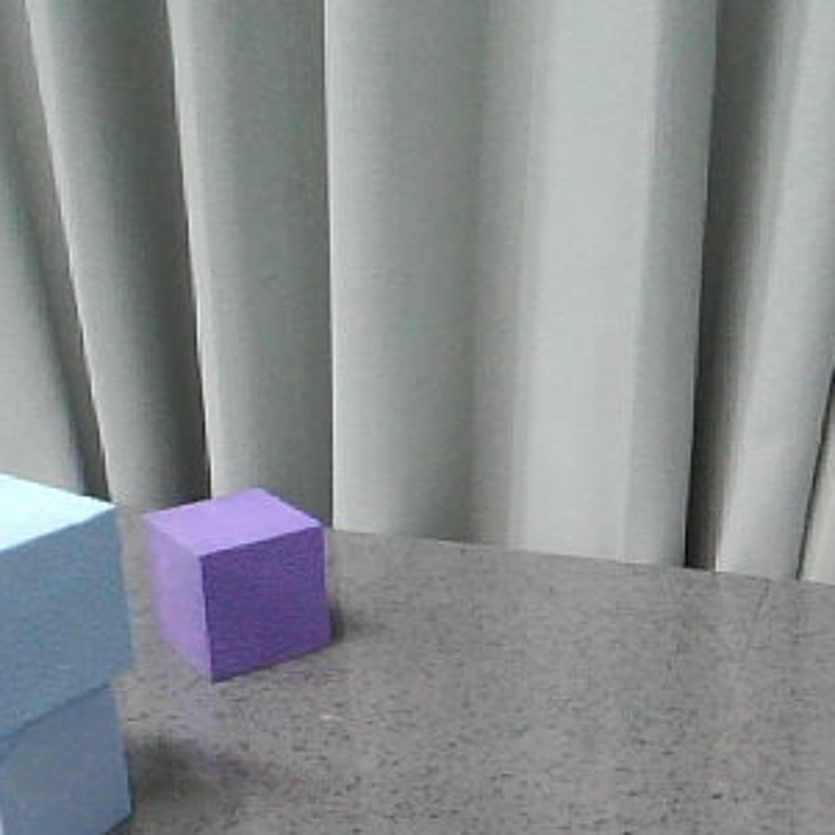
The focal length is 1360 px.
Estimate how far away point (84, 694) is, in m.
0.462
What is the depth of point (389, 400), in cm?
72.2
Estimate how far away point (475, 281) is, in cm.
70.6
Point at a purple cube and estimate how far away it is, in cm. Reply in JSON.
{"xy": [237, 561], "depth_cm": 57.5}
